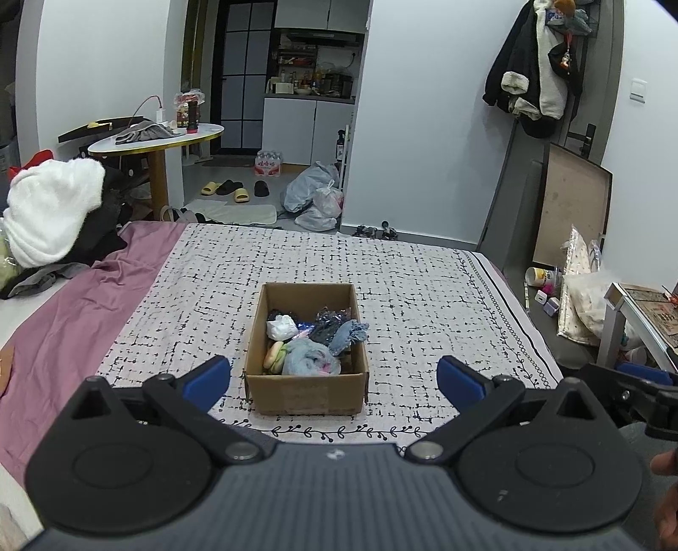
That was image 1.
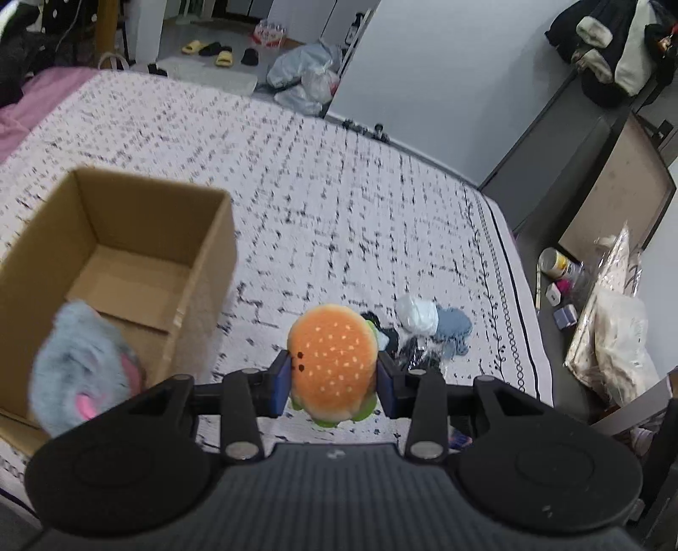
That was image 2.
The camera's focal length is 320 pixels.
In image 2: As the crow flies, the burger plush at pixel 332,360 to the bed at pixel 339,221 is 11.3 inches.
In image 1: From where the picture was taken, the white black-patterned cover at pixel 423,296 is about 28.1 inches away.
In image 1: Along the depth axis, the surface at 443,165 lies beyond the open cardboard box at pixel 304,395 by 49.5 inches.
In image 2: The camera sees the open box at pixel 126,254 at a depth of 9.8 inches.
